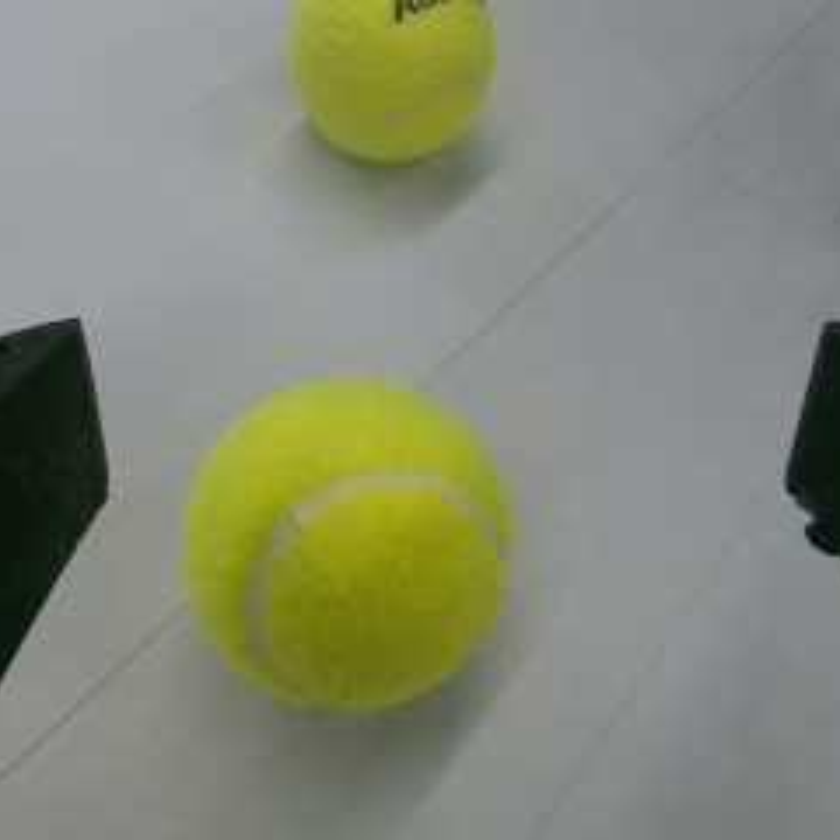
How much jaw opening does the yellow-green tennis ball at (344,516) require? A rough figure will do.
approximately 6 cm
